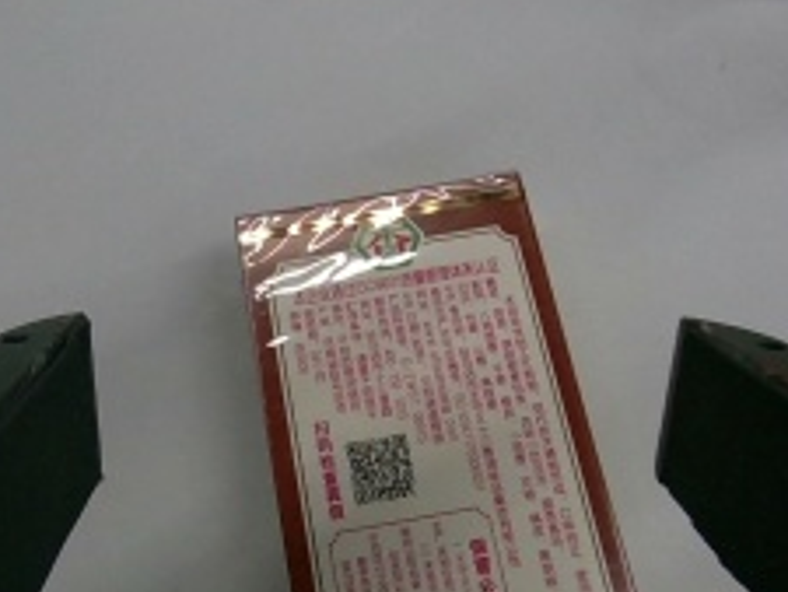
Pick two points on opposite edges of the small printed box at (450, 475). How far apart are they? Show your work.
Actual span ~ 5.8 cm
Edge pixels: (276, 503), (598, 452)
Apparent span = sqrt((598 - 276)**2 + (503 - 452)**2) = 326 px
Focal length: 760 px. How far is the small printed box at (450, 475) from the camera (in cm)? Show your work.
Depth = focal length * actual span / apparent span = 760 * 5.8 / 326 = 13.5 cm
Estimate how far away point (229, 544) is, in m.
0.158
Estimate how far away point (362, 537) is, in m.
0.133
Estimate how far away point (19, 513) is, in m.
0.077
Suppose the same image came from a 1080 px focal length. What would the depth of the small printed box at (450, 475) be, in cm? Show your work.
Depth = focal length * actual span / apparent span = 1080 * 5.8 / 326 = 19.2 cm
